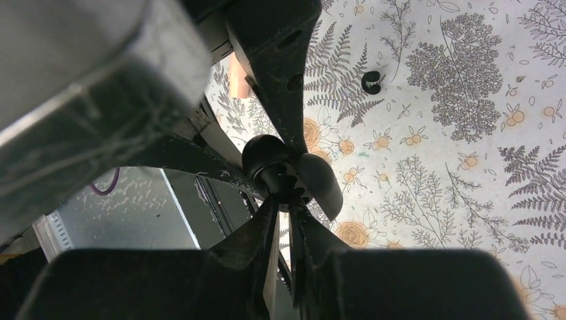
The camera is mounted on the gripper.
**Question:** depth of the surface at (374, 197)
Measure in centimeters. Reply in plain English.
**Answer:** From the viewpoint of this photo, the surface at (374, 197) is 35.6 centimeters away.

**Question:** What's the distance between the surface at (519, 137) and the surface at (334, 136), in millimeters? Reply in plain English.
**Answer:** Measured in 3D, the distance from the surface at (519, 137) to the surface at (334, 136) is 191 millimeters.

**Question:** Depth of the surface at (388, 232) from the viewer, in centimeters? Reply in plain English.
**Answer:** The surface at (388, 232) has a depth from the camera of 35.5 centimeters.

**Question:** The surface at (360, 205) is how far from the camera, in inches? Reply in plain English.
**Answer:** Along the camera's viewing axis, the surface at (360, 205) is 14.3 inches out.

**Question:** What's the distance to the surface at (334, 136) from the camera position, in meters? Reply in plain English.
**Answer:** The estimated depth of the surface at (334, 136) from the camera is 0.365 meters.

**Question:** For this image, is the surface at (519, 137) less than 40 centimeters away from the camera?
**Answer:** yes

